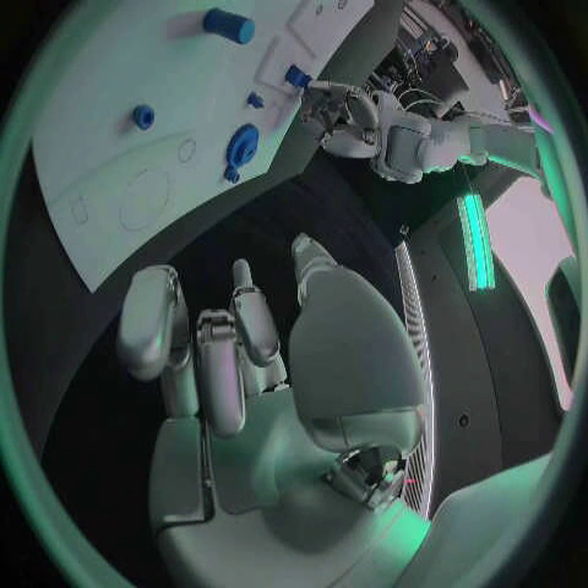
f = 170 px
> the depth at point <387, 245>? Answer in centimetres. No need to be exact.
Around 234 cm.
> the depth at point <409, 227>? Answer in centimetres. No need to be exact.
Around 224 cm.
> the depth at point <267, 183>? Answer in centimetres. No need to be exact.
Around 46 cm.
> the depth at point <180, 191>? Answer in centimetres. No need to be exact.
Around 17 cm.
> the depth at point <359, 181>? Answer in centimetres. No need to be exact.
Around 215 cm.
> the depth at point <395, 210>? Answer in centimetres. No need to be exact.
Around 220 cm.
